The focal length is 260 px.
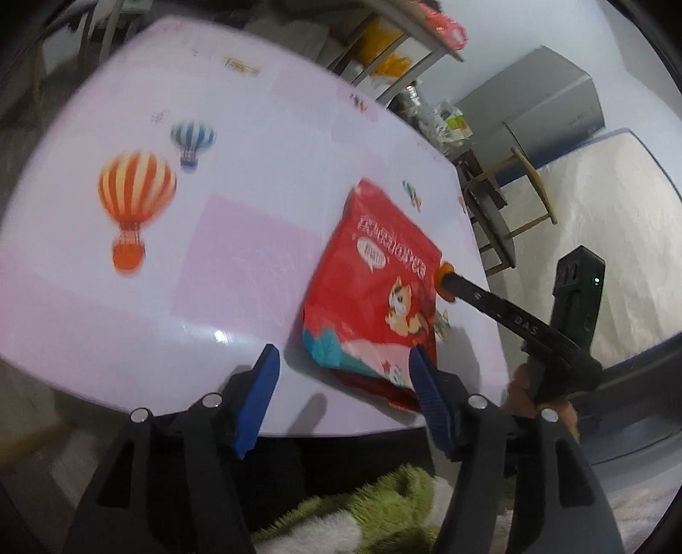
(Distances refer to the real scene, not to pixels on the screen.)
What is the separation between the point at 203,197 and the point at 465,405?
19.1cm

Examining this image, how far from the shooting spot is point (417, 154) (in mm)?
448

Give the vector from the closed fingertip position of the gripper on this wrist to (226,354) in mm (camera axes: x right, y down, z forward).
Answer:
(-64, 3, 4)

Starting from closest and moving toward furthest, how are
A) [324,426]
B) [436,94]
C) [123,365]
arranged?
1. [123,365]
2. [324,426]
3. [436,94]

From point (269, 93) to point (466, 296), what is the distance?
331mm

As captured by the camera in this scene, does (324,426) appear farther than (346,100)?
No

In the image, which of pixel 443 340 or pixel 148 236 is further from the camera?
pixel 443 340

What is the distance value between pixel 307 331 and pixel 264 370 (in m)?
0.056

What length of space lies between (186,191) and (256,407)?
15.0 centimetres

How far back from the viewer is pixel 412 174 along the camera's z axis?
1.291ft

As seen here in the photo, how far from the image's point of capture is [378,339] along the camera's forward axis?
189 millimetres

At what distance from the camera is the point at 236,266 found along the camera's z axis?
6.22 inches

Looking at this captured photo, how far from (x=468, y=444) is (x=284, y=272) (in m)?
0.152

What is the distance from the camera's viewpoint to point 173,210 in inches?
5.54

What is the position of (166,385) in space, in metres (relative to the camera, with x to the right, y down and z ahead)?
(-0.090, 0.051, 0.107)

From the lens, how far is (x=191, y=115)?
0.172 meters

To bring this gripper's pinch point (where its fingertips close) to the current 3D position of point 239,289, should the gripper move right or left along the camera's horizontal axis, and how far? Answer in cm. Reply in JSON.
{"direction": "left", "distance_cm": 6.2}

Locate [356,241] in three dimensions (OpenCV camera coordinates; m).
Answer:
(0.013, -0.038, 0.218)

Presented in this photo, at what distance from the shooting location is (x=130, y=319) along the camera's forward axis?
0.106 meters

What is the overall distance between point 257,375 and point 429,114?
170.4 cm

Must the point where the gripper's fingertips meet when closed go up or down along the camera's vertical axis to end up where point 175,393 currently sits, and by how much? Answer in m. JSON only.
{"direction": "down", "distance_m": 0.020}

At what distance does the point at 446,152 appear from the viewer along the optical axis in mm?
1509

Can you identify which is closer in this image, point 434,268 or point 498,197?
point 434,268

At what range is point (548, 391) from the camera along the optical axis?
0.161m

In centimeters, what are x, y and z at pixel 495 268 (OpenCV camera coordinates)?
(68.5, -8.2, 102.0)

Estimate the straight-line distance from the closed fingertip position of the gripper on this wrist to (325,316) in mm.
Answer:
41

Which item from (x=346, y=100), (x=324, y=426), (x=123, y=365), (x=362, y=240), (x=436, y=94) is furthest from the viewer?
(x=436, y=94)
